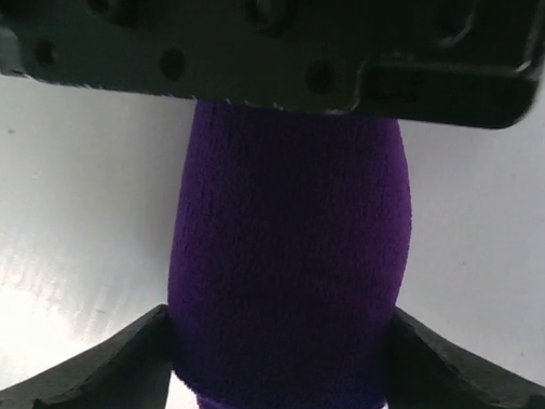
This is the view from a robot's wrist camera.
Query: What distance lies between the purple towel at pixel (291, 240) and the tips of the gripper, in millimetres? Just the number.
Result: 47
